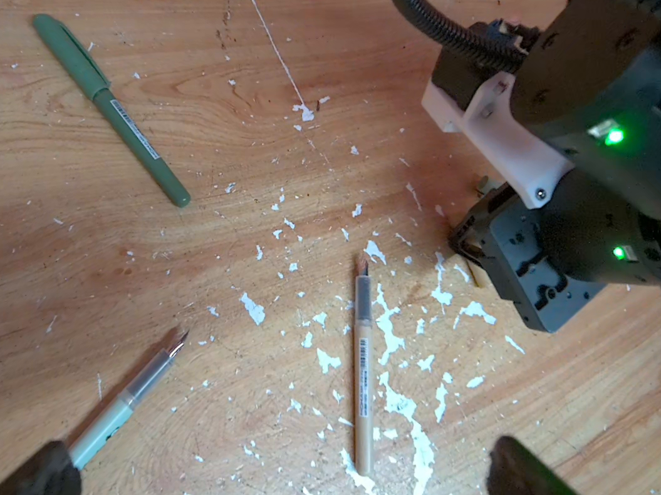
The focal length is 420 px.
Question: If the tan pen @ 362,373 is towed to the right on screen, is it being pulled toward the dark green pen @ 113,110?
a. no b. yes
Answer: a.

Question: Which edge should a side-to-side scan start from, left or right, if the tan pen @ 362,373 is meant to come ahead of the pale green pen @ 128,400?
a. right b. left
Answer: a.

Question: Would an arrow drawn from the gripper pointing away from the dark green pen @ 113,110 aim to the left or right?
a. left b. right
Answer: b.

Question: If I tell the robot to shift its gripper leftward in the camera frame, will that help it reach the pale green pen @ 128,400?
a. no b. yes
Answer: b.

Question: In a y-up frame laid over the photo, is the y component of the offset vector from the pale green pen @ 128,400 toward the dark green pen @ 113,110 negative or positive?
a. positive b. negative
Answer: a.

